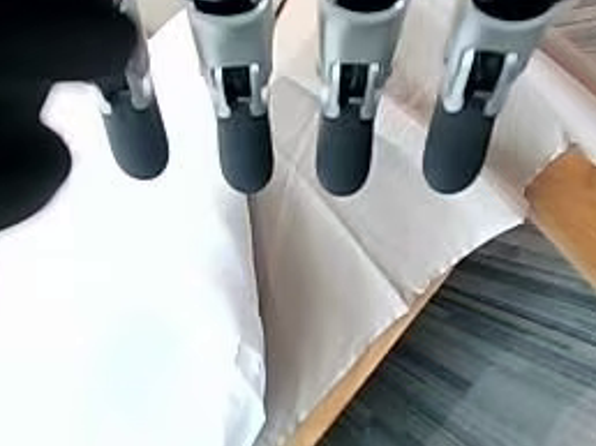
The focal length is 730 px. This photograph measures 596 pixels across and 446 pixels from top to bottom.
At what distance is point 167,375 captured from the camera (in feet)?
2.124

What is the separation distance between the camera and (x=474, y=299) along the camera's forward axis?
1133mm

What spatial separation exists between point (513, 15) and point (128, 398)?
1.958ft

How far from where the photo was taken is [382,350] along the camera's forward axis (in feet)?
2.629

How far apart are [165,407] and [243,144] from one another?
527 mm

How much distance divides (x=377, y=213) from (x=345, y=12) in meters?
0.620

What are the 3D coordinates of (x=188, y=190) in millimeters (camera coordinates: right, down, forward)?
(-101, -29, 670)

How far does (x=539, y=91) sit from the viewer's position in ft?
2.507

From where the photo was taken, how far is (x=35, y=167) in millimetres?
68

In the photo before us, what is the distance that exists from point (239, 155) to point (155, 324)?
1.655 ft

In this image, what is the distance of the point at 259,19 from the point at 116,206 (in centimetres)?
57.2

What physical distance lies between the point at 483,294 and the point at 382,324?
395 mm

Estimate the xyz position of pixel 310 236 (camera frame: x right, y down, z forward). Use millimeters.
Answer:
(12, 15, 746)

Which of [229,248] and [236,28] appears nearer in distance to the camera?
[236,28]

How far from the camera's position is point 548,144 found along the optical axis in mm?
808

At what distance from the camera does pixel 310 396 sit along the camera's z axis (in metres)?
0.765

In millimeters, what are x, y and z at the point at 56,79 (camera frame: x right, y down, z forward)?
(-22, -13, 66)

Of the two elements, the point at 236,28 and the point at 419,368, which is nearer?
the point at 236,28

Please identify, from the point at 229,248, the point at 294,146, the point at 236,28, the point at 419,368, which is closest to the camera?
the point at 236,28

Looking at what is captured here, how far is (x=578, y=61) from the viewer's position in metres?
0.823

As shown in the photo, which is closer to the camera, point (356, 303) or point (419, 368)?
point (356, 303)

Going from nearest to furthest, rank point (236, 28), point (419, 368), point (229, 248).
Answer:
1. point (236, 28)
2. point (229, 248)
3. point (419, 368)

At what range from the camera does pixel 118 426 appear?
2.128 feet
